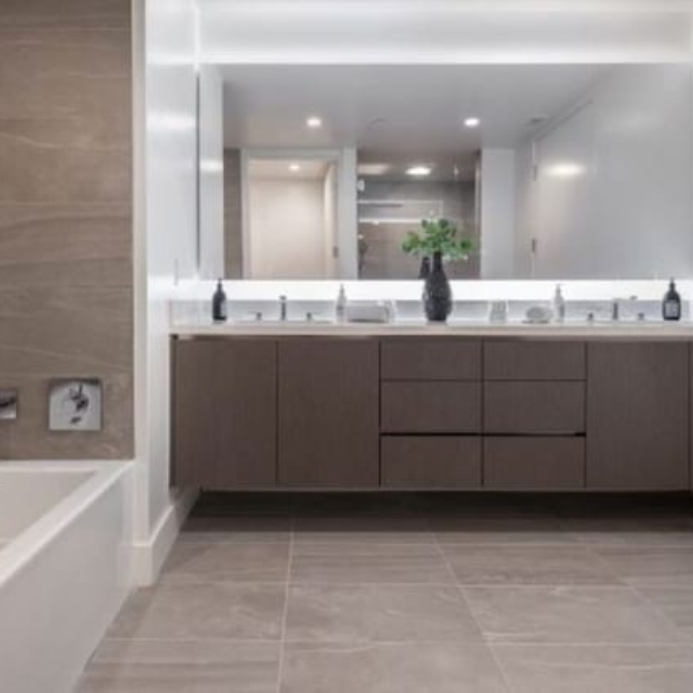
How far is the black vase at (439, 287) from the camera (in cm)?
298.6
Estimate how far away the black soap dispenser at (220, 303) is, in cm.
306.4
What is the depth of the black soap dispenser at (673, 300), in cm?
309.2
